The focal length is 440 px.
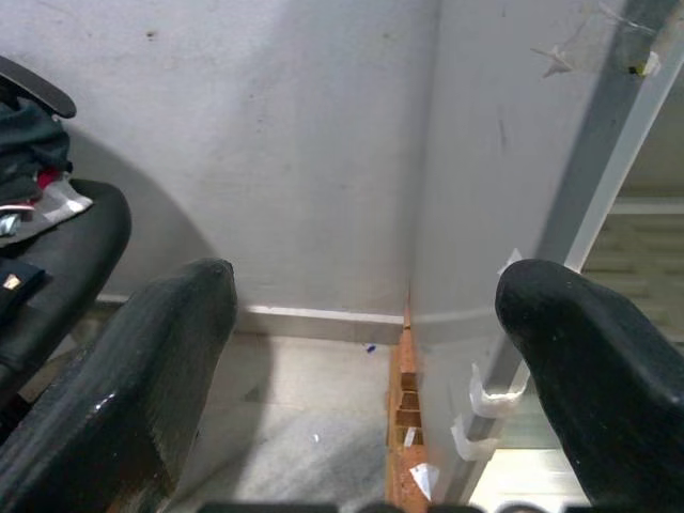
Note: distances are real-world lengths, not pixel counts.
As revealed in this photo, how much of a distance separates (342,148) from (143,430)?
0.668 metres

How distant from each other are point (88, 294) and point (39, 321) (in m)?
0.070

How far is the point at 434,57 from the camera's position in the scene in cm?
58.4

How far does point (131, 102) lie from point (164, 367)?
743mm

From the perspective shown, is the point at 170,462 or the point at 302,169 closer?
the point at 170,462

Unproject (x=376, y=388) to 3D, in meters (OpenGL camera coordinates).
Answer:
(0.077, -0.282, -0.917)

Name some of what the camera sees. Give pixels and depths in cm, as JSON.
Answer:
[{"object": "floor", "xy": [290, 428], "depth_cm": 86.0}]

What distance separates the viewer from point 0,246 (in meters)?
0.544

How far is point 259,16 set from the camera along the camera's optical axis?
0.584m

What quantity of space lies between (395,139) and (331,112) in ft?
0.356

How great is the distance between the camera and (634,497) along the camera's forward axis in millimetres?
62

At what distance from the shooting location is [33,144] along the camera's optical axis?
56.0 cm

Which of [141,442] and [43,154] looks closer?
[141,442]

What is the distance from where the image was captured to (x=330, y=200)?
0.767m

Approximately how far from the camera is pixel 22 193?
559 mm

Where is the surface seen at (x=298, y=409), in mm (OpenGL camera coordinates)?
(-87, -317, -886)

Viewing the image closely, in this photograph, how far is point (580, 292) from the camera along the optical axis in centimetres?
7.7
